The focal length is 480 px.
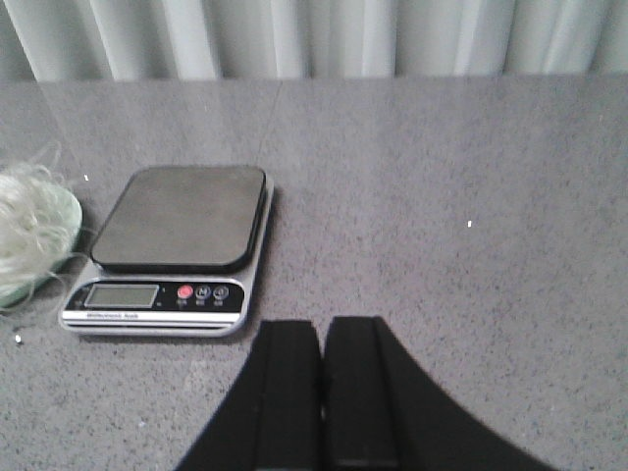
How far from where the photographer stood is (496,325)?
1.242 ft

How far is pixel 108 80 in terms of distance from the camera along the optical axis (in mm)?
759

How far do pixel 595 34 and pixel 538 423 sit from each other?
1.925ft

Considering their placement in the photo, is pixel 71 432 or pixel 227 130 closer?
pixel 71 432

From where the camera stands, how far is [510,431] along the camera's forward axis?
1.037 ft

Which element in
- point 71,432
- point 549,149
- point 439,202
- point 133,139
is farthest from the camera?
point 133,139

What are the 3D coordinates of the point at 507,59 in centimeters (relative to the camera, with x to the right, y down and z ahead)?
(29.0, -24.3, 71.8)

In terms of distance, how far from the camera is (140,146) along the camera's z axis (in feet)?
1.978

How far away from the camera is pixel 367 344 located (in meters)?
0.100

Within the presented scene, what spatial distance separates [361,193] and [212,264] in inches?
7.46

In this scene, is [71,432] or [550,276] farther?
[550,276]

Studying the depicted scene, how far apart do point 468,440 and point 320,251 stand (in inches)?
14.85

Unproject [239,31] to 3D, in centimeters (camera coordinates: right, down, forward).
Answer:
(-10.7, -28.9, 73.1)

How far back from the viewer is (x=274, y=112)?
0.657 metres

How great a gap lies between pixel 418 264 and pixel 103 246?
274 millimetres

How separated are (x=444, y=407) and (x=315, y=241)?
381 mm

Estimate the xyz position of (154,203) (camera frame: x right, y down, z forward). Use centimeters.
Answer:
(-14.7, -1.9, 45.5)

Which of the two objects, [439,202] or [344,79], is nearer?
[439,202]

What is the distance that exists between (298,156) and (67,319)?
302 millimetres

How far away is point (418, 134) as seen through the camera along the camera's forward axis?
595mm

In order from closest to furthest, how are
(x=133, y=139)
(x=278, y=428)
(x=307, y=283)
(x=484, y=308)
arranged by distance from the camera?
(x=278, y=428) < (x=484, y=308) < (x=307, y=283) < (x=133, y=139)

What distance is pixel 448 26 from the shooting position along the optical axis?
693 mm

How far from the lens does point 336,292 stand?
1.342ft
